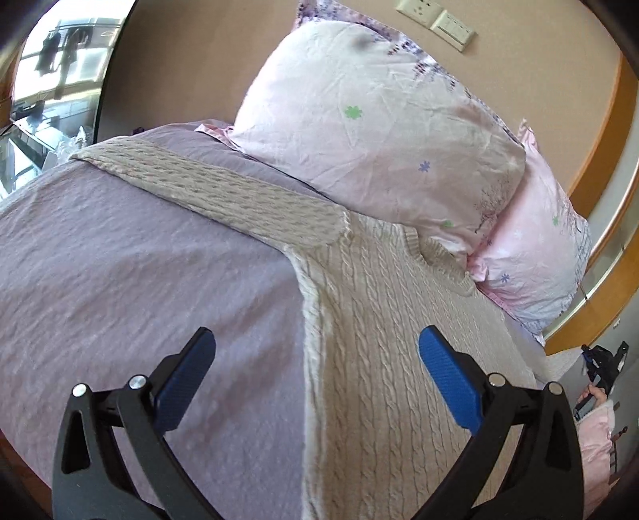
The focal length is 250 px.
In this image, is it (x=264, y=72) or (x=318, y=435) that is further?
(x=264, y=72)

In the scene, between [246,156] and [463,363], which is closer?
[463,363]

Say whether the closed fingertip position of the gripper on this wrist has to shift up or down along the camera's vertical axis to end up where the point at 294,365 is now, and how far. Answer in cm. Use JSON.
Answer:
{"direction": "down", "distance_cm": 3.6}

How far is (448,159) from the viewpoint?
328 millimetres

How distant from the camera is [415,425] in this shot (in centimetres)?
15.1

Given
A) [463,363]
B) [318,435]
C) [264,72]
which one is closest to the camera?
[463,363]

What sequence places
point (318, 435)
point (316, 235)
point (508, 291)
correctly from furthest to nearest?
1. point (508, 291)
2. point (316, 235)
3. point (318, 435)

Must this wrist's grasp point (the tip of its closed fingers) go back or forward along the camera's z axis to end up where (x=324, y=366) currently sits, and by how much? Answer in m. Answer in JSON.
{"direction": "forward", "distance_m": 0.023}

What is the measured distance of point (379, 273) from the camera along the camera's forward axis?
28.8 centimetres

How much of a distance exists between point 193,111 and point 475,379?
734 millimetres

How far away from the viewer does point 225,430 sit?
10.3 cm

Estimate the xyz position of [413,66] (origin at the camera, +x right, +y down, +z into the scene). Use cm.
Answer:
(15.8, -32.4, 28.9)

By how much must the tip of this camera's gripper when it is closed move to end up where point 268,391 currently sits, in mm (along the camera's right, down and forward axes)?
(-30, 44, 4)

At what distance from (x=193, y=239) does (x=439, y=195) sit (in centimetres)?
35.8

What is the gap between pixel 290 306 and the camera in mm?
193

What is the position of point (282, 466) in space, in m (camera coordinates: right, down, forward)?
(-0.020, 0.114, 0.101)

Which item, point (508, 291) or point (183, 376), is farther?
point (508, 291)

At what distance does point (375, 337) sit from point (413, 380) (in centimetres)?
5.3

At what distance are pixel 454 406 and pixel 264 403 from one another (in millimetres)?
105

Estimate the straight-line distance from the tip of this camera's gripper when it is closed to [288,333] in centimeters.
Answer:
5.1

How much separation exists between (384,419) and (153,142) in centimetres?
42.1

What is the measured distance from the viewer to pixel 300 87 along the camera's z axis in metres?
0.30

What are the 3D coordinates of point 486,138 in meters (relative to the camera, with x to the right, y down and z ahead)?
(0.299, -0.219, 0.320)

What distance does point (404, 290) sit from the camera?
0.29 m

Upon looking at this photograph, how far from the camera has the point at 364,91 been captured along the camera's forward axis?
296mm

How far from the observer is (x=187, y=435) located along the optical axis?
0.294 feet

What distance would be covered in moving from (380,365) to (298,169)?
0.979ft
